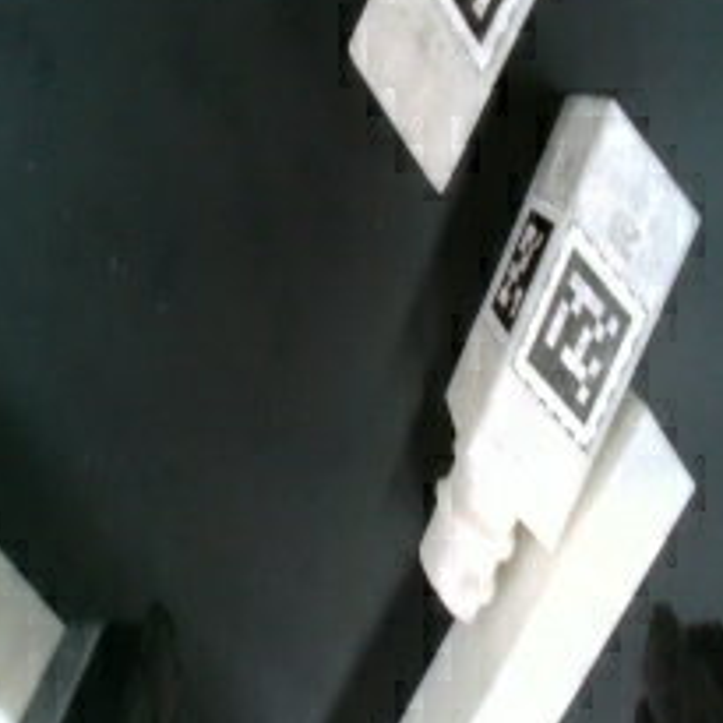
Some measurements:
Q: Find out if the rail at pixel <580, 604> is farther than 260 mm from the camera
A: Nope.
Q: Calculate the distance from the rail at pixel <580, 604> to the spot at <322, 604>. Reply in plain English.
A: Somewhere around 81 mm.
Q: Judge whether the spot at <467, 333> lies more than 100 mm away from the camera.
A: Yep.
Q: Given the spot at <580, 336> and the spot at <322, 604>, return the one farther from the camera. Reply in plain English.
A: I'd go with the spot at <322, 604>.
